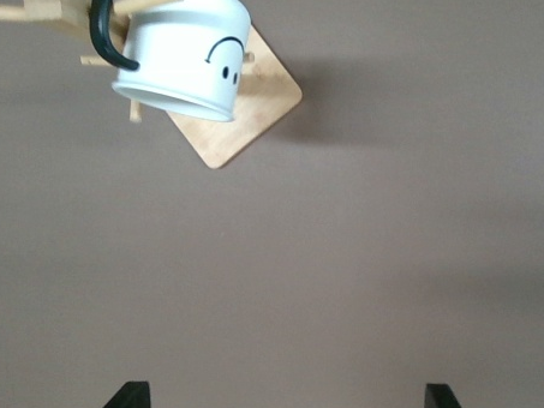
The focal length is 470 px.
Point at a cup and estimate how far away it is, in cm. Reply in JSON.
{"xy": [181, 60], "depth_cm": 32.6}
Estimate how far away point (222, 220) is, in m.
0.646
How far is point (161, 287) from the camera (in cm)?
67.4
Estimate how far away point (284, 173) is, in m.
0.625
